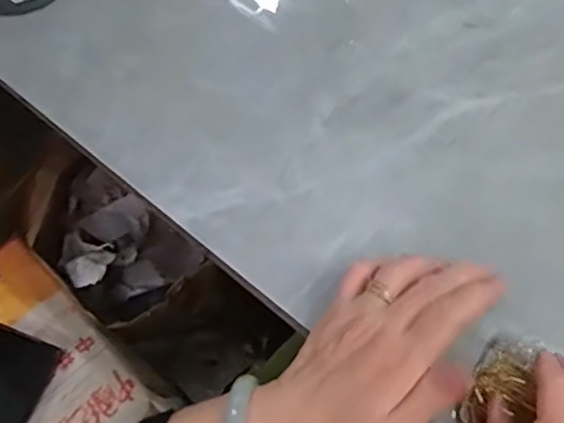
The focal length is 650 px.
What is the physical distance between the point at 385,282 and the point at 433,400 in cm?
7.0

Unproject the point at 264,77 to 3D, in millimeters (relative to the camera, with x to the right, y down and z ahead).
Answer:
(-12, -97, 471)

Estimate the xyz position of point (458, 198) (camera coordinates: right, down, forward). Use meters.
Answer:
(0.117, -0.008, 0.416)

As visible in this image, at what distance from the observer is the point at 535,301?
38.1cm

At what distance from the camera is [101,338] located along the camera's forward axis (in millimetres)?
713

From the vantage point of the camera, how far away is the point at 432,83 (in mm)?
445

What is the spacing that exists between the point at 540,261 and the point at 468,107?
118 mm

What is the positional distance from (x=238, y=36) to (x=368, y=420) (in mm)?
295

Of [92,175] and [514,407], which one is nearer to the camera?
[514,407]

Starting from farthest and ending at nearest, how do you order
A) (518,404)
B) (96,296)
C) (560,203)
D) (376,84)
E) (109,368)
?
(96,296) > (109,368) > (376,84) > (560,203) > (518,404)

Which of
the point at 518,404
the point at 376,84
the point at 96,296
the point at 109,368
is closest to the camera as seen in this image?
the point at 518,404

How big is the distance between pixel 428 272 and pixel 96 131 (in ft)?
0.862

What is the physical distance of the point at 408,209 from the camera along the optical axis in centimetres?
41.9

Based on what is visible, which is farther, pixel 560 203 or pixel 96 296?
pixel 96 296

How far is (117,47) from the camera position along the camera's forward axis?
1.665 ft

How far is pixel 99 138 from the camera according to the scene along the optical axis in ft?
1.580

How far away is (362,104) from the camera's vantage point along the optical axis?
17.64 inches

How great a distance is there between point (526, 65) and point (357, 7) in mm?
132

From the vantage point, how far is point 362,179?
1.416 feet

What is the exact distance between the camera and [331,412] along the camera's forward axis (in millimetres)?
336

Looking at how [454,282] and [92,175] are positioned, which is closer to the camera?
[454,282]

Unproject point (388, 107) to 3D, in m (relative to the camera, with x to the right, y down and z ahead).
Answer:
(0.074, -0.073, 0.443)

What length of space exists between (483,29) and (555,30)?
52mm
